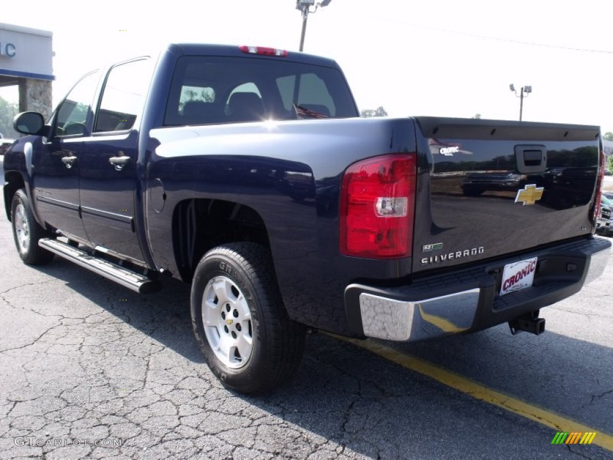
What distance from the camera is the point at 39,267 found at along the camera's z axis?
5.63 meters

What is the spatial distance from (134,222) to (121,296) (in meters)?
1.42

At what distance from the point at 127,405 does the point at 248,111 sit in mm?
2111

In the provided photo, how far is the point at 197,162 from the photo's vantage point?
3016 mm

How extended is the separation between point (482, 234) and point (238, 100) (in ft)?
6.77

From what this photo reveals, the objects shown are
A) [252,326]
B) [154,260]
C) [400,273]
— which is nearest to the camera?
[400,273]

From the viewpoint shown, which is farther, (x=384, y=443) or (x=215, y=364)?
(x=215, y=364)

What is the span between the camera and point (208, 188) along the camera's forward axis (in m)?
2.96

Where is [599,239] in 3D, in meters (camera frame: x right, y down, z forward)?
(1.86, 0.06, 3.46)

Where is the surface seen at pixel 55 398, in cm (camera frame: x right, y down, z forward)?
(-135, 90, 293)

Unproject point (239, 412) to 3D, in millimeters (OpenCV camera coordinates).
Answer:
(-349, 945, 2826)

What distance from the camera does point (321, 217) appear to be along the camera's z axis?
2422 millimetres

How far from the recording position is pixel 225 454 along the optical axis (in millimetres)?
2453

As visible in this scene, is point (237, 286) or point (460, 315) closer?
point (460, 315)

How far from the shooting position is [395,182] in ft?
7.44

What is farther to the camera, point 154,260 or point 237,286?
point 154,260

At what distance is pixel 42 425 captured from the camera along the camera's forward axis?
8.71 ft

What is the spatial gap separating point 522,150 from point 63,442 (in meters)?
2.60

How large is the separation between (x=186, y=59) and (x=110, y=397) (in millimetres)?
2199

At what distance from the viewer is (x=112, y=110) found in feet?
13.3

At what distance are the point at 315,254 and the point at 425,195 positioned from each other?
1.82 ft

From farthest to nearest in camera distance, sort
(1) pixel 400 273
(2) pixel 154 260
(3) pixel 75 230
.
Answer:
(3) pixel 75 230
(2) pixel 154 260
(1) pixel 400 273

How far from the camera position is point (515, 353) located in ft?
12.0
